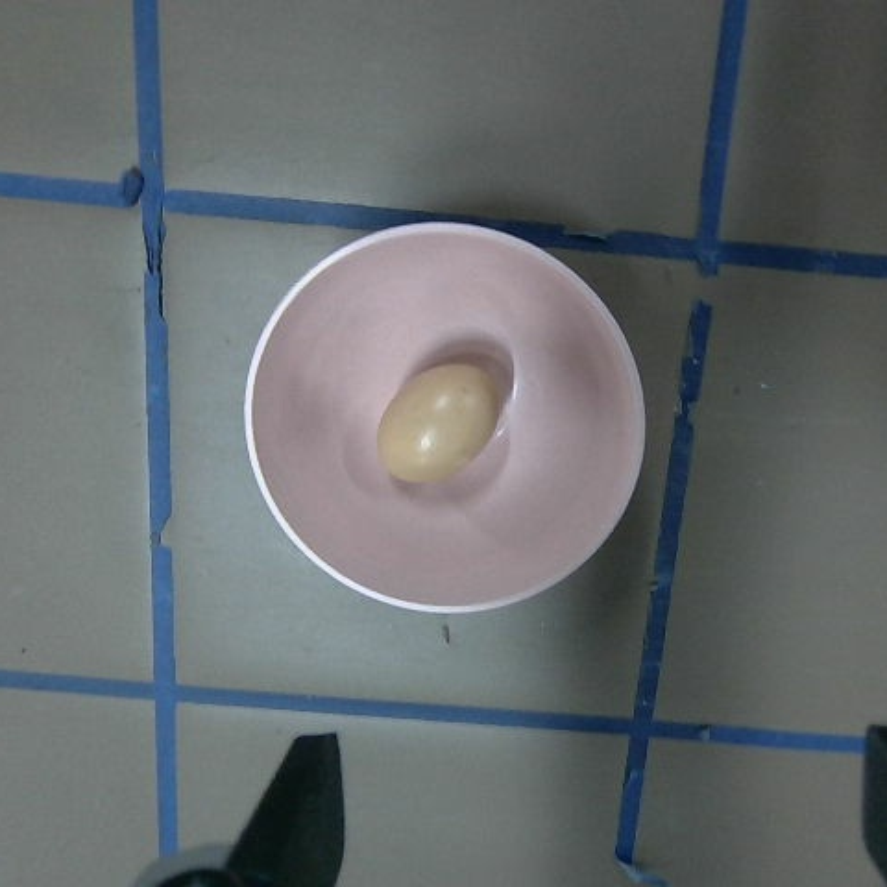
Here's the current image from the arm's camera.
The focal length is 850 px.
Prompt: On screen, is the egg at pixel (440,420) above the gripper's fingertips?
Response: Yes.

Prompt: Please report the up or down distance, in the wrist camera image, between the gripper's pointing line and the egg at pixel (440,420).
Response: Up 4.8 centimetres.

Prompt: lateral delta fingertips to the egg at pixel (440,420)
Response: Left 4.9 centimetres.

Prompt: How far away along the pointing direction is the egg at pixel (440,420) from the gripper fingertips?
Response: 19.6 centimetres.

